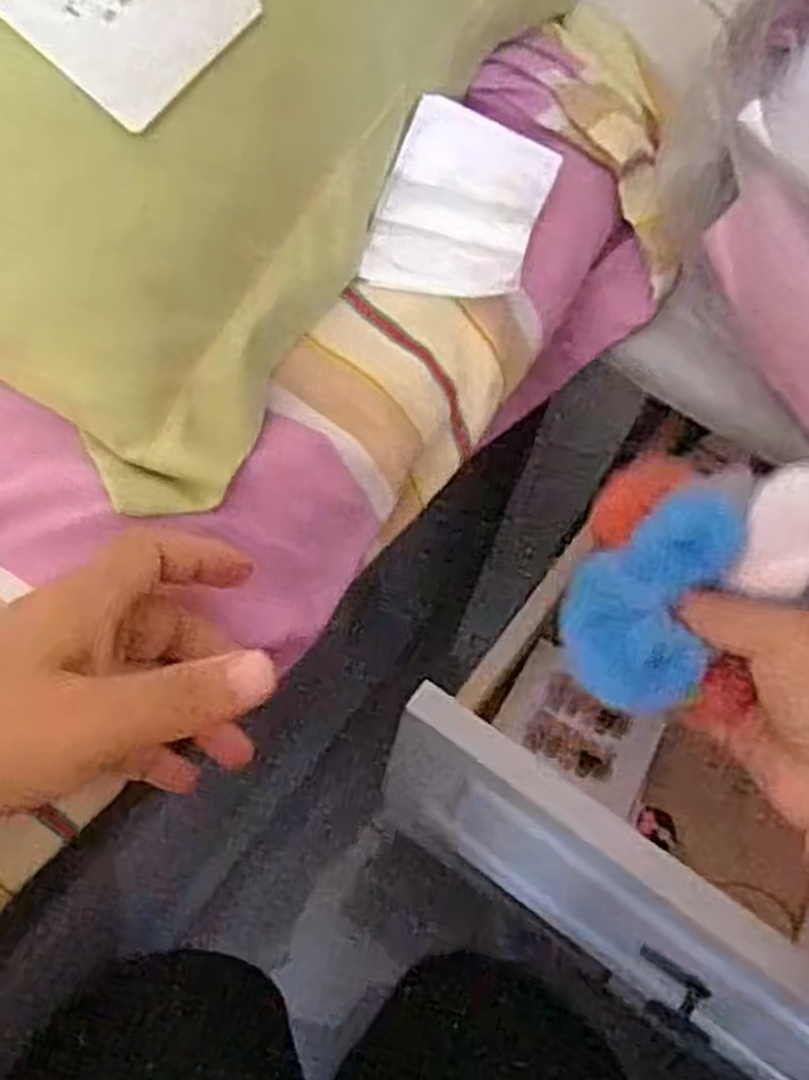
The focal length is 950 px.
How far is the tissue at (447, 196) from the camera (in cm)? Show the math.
Opposite edges: (459, 102), (391, 292)
True span ≈ 8.6 cm
Apparent span = √((459 − 391)² + (292 − 102)²) = 202 px
Distance from the camera = focal length × true span / apparent span = 950 × 8.6 / 202 = 40.4 cm
